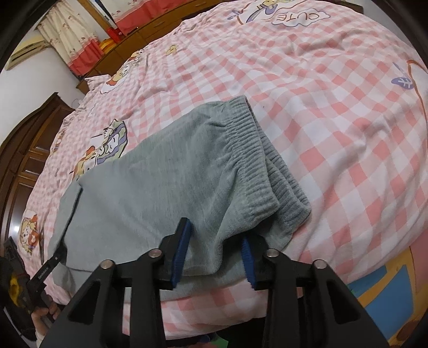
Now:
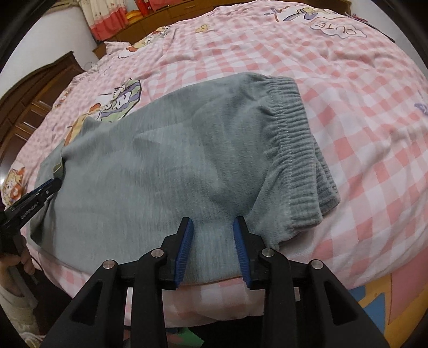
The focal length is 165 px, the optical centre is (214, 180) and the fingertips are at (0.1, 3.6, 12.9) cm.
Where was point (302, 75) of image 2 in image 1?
[268, 86]
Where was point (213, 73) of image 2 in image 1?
[185, 105]
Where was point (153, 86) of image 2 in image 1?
[137, 126]
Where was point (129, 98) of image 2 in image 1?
[118, 141]
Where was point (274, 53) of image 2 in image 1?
[238, 67]
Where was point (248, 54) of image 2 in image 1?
[216, 73]
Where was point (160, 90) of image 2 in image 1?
[143, 129]
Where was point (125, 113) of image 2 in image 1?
[118, 157]
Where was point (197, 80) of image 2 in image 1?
[172, 117]
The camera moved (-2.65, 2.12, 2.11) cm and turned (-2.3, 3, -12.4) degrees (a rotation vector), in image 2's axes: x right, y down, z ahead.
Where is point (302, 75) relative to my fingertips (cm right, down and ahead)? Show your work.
In image 1: (268, 86)
Lens distortion: too large to triangulate
Depth by eye ≈ 15.1 cm
Right of the camera ≈ 10.7 cm
Down from the camera ≈ -12.8 cm
From the fingertips = (right, down, depth) - fingertips = (10.7, -12.8, 15.1) - (0.1, 3.6, 12.9) = (10.6, -16.4, 2.2) cm
Is that point where the fingertips would close? no
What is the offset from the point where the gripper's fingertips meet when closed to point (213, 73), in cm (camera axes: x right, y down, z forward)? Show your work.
In image 1: (185, 105)
Lens distortion: too large to triangulate
Depth by eye ≈ 19.8 cm
Right of the camera ≈ -0.1 cm
Down from the camera ≈ -15.1 cm
From the fingertips = (right, down, depth) - fingertips = (-0.1, -15.1, 19.8) - (0.1, 3.6, 12.9) = (-0.2, -18.7, 6.9) cm
Is that point where the fingertips would close? no
